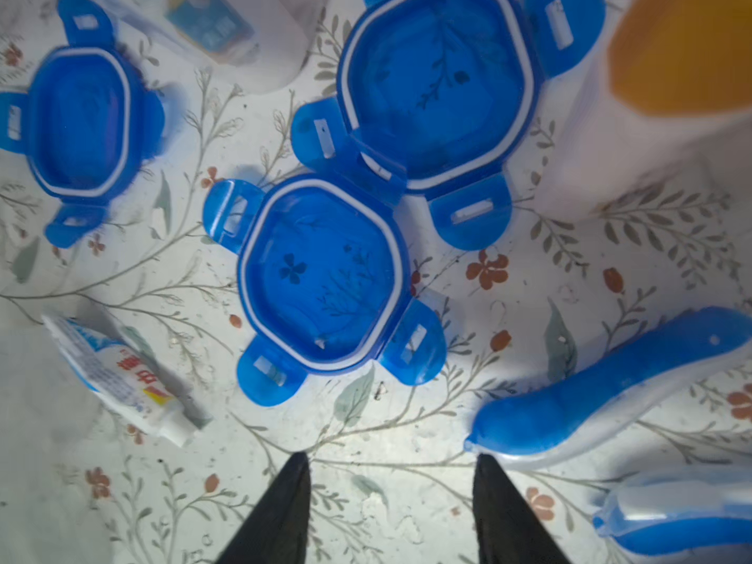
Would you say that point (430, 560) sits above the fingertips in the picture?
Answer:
no
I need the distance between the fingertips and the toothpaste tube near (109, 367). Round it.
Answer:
approximately 7 inches
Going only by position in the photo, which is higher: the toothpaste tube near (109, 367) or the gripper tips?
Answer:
the toothpaste tube near (109, 367)
